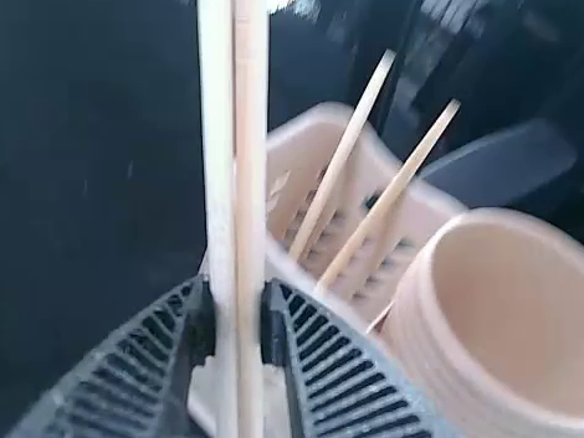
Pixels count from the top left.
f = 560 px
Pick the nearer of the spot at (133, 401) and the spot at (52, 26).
spot at (133, 401)

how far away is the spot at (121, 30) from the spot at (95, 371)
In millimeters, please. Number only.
400

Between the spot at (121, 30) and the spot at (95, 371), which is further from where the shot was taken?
spot at (121, 30)

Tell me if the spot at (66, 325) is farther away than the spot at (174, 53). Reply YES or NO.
NO

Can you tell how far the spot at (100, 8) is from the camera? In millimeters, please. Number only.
450

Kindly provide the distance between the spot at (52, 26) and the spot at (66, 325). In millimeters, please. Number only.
244

